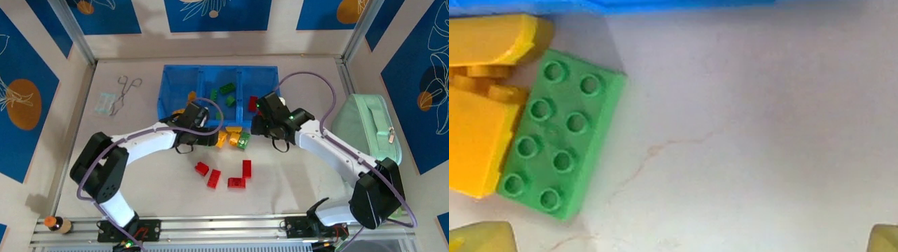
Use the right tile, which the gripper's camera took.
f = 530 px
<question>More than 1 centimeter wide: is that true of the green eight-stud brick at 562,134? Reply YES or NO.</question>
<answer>YES</answer>
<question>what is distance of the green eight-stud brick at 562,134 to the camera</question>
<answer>~21.4 centimeters</answer>
